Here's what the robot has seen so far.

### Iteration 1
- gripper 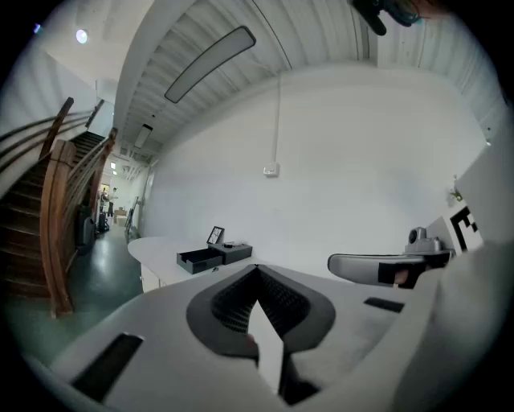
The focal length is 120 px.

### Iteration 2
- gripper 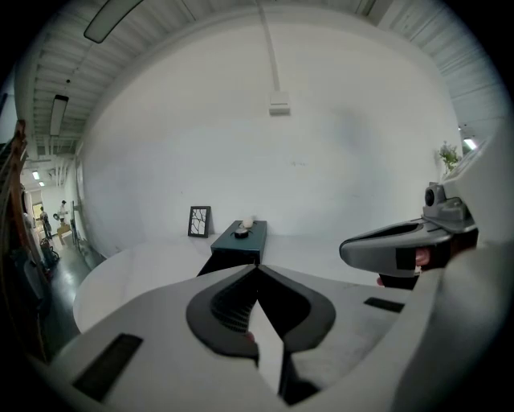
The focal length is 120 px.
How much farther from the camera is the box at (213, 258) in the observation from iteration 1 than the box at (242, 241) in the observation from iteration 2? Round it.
15 centimeters

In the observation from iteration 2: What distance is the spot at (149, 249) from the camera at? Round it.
42 centimeters

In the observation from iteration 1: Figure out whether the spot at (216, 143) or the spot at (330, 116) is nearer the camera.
the spot at (330, 116)

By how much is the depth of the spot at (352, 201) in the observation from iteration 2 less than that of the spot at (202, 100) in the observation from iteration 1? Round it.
90 centimeters

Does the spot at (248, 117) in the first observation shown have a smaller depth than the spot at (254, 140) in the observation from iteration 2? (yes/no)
no

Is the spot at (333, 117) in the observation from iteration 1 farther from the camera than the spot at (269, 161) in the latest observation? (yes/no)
yes

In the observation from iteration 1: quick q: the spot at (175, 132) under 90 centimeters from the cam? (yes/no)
no

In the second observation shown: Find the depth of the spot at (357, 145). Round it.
42 centimeters

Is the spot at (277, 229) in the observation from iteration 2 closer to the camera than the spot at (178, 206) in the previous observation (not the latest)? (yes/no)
yes

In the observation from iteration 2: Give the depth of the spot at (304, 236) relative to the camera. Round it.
52 centimeters

